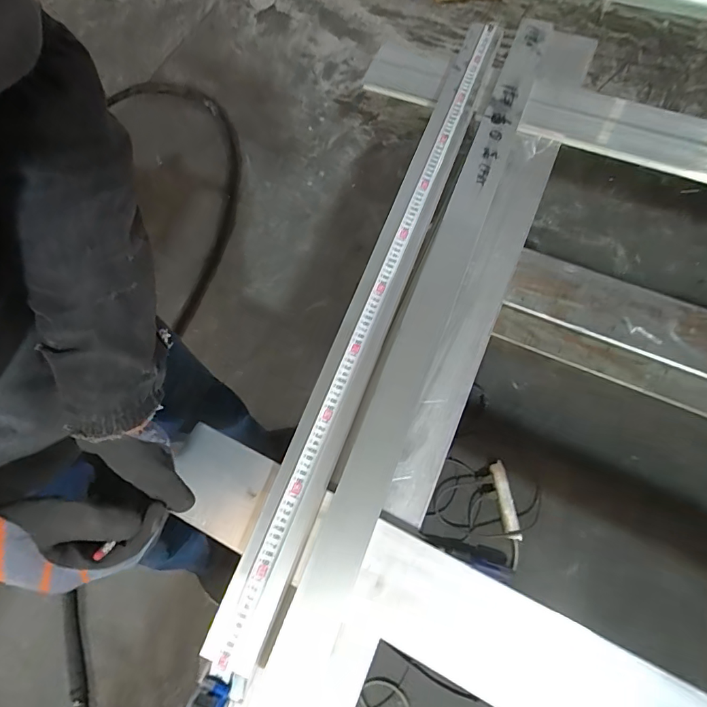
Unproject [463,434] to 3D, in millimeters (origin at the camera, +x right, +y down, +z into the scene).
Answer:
(309, 226, 1259)

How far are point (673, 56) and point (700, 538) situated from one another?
1459 millimetres

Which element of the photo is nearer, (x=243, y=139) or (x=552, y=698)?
(x=552, y=698)

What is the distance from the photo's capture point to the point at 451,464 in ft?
3.99

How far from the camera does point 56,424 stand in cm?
41.6

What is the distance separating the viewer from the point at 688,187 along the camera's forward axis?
1.34 metres

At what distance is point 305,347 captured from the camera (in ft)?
4.51

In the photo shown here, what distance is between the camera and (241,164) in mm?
1596

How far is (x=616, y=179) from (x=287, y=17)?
4.731ft

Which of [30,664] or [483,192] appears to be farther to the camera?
[30,664]

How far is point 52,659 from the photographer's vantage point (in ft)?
3.55

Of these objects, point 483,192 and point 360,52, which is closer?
point 483,192

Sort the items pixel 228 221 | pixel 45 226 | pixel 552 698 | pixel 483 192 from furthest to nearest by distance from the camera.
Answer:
pixel 228 221
pixel 483 192
pixel 552 698
pixel 45 226

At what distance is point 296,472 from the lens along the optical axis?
22.28 inches

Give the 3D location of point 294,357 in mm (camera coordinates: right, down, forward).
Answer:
(-182, 11, 1374)

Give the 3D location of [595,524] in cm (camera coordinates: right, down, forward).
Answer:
(61.4, 43.3, 113.9)

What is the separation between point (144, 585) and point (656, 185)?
1811 millimetres

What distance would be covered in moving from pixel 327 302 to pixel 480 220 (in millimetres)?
737

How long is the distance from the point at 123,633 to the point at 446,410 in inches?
39.86

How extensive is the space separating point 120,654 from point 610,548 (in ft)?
4.00

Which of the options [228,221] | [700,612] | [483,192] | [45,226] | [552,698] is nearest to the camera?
[45,226]

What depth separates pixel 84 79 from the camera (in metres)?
0.32

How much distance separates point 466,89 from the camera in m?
0.77
